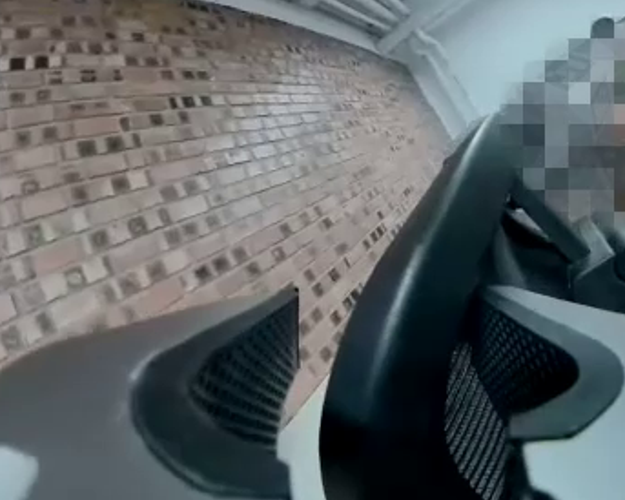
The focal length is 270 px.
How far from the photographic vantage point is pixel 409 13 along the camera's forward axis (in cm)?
188.7

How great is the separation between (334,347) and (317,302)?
0.546 feet

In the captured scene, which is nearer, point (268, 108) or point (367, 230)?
point (268, 108)

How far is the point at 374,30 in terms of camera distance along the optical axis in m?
2.103

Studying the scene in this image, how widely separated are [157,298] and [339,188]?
855 mm

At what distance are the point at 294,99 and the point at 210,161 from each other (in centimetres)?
60.5

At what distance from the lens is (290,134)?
1.153m

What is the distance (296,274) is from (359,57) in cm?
194.7

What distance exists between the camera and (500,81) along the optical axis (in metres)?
2.086

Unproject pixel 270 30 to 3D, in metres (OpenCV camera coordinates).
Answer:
(-0.310, -1.187, 1.244)

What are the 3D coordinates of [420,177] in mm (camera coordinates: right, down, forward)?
(781, -507, 1862)

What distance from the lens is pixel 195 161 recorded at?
848 mm

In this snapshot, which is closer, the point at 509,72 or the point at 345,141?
the point at 345,141

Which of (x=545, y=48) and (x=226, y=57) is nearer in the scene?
(x=226, y=57)

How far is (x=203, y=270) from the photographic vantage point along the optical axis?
31.27 inches

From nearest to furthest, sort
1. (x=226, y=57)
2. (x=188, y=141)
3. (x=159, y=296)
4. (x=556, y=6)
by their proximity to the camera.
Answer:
(x=159, y=296)
(x=188, y=141)
(x=226, y=57)
(x=556, y=6)

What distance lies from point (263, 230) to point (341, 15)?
2192mm

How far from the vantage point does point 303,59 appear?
1363 millimetres

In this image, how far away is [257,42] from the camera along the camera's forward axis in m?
1.157

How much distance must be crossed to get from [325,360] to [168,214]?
65.3 cm

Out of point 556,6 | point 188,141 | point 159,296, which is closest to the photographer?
point 159,296

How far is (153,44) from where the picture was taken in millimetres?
799

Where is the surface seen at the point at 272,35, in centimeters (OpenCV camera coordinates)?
(-29.2, -114.1, 124.0)
